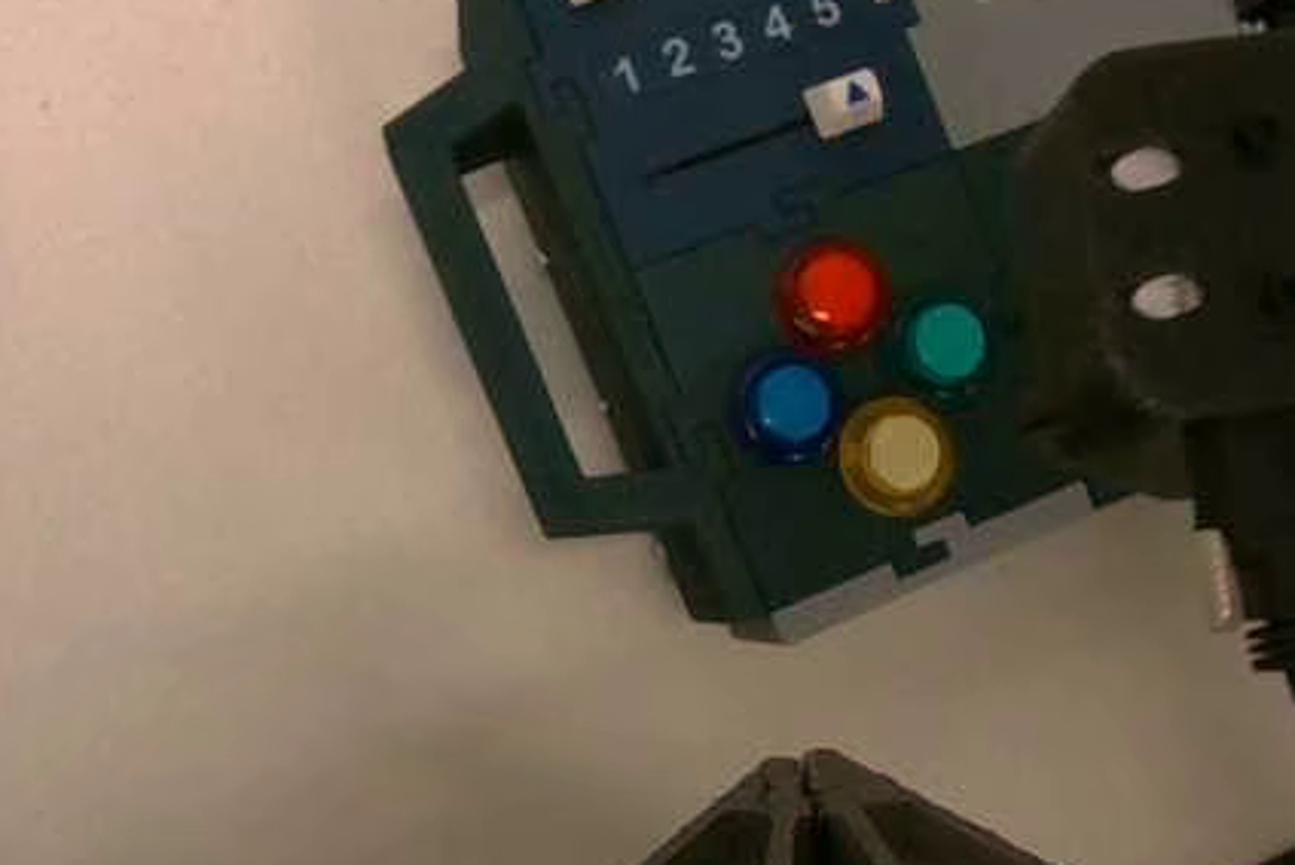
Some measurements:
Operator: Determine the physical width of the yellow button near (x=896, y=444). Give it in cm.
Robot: It measures about 3 centimetres.
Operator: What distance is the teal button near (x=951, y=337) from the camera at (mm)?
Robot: The depth is 360 millimetres.
